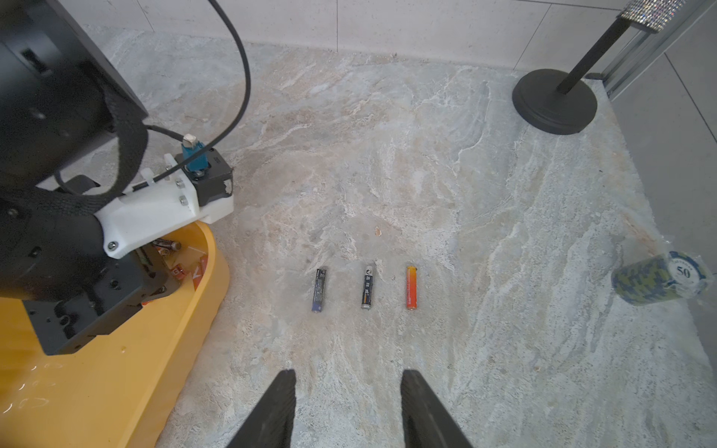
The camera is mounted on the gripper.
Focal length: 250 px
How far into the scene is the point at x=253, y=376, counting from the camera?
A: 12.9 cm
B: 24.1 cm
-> B
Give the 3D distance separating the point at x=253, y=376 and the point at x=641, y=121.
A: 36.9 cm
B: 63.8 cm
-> B
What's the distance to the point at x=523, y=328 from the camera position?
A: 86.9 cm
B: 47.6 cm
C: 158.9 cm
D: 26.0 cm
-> D
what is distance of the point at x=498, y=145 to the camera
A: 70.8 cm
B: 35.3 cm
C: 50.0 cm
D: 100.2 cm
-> B
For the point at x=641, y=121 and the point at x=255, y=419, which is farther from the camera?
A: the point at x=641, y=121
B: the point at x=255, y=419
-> A
